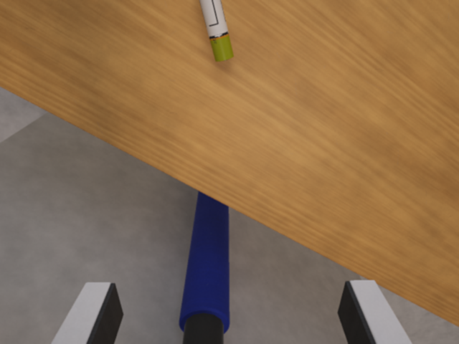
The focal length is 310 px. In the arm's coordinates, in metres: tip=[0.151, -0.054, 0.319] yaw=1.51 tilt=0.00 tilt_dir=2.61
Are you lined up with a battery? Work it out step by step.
Battery: pixel (216, 29)
Going straight down, the gripper lands at: (228, 90)
Gap right in the picture ≈ -0.011 m
Gap up in the picture ≈ 0.066 m
Picture right, in the arm's axes = (cos(yaw), sin(yaw)) = (cos(1.51), sin(1.51)) = (0.061, 0.998)
Picture up, in the arm's axes = (-sin(yaw), cos(yaw)) = (-0.998, 0.061)
Move = gap right × picture right + gap up × picture up = -0.011 × (0.061, 0.998) + 0.066 × (-0.998, 0.061) = (-0.067, -0.007) m
Goal = tip + move = (0.151, -0.054) + (-0.067, -0.007) = (0.084, -0.061) m
Length of the move = √((-0.067)² + (-0.007)²) = 0.067 m
Lined up (within 0.02 m)? 0.067 ≥ 0.02, so no
